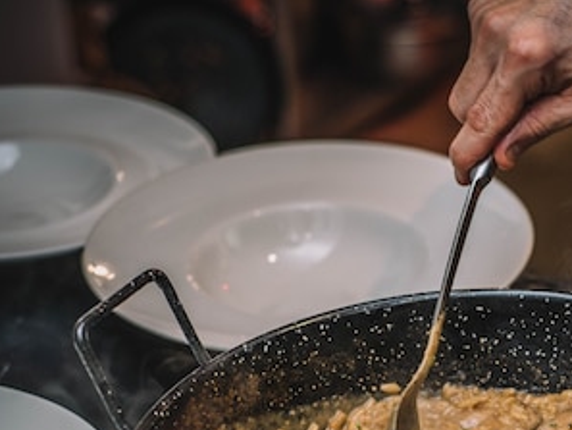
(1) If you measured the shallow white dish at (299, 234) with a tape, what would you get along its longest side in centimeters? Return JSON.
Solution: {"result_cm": 30.4}
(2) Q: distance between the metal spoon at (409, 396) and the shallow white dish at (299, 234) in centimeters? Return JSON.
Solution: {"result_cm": 30.3}
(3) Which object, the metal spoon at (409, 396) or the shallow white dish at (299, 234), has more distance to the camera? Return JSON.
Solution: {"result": "shallow white dish"}
